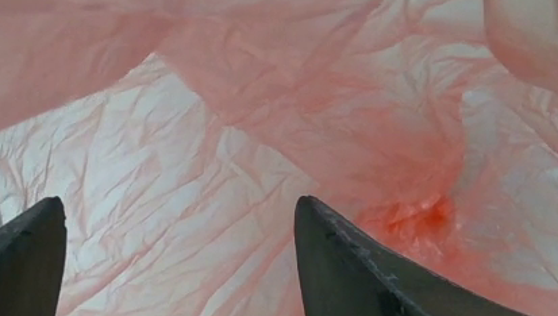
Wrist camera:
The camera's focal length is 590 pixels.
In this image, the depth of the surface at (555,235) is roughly 0.31 meters.
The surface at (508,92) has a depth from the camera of 0.33 meters.
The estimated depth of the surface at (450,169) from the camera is 0.32 meters.
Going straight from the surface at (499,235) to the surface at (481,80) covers 0.08 meters.
